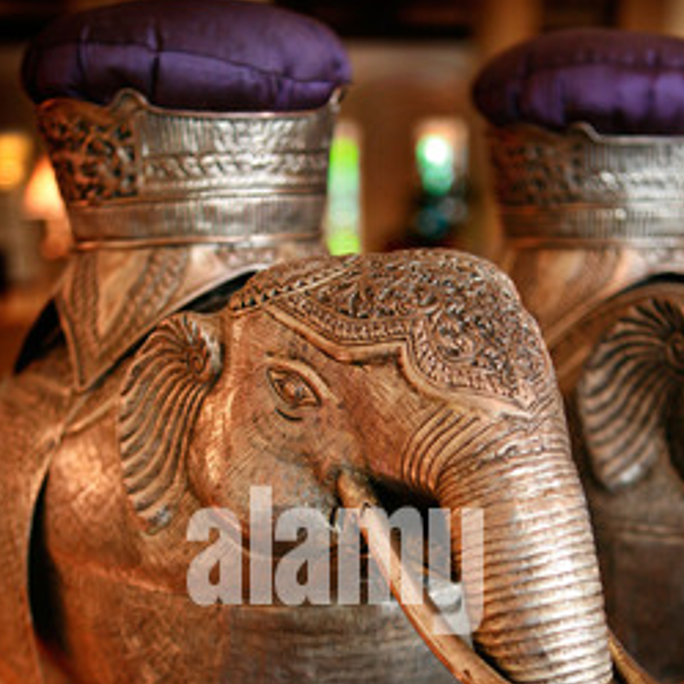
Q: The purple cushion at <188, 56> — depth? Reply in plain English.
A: Depth: 1152 millimeters.
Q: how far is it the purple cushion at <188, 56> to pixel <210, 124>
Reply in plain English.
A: It comes to 41 millimeters.
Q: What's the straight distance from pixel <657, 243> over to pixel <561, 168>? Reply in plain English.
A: roughly 84 millimeters
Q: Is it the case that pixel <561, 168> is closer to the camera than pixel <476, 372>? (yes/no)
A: no
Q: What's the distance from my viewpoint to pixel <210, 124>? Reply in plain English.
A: Approximately 1167 millimeters.
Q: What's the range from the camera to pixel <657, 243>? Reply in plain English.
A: The camera is 1358 millimeters from pixel <657, 243>.
